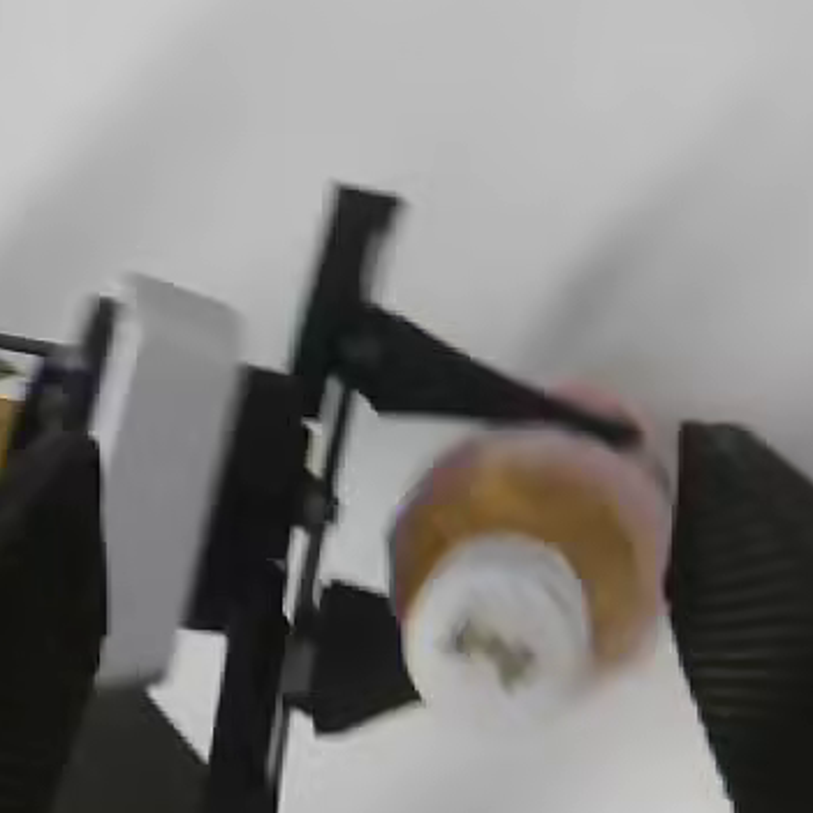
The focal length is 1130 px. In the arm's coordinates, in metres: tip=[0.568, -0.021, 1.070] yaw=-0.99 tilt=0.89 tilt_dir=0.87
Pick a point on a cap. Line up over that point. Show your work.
Cap: pixel (501, 635)
Spot straight below the gripper: (551, 610)
Error right in the picture ~ -0.009 m
Error up in the picture ~ -0.004 m
Picture right, in the arm's axes = (cos(yaw), sin(yaw)) = (cos(-0.99), sin(-0.99)) = (0.549, -0.836)
Picture up, in the arm's axes = (-sin(yaw), cos(yaw)) = (0.836, 0.549)
Move = error right * picture right + error up * picture up = -0.009 * (0.549, -0.836) + (-0.004) * (0.836, 0.549) = (-0.008, 0.005) m
Goal = tip + move = (0.568, -0.021) + (-0.008, 0.005) = (0.560, -0.016) m
Distance to move = sqrt((-0.008)**2 + 0.005**2) = 0.009 m
Lined up before moving (within 0.02 m)? 0.009 < 0.02, so yes
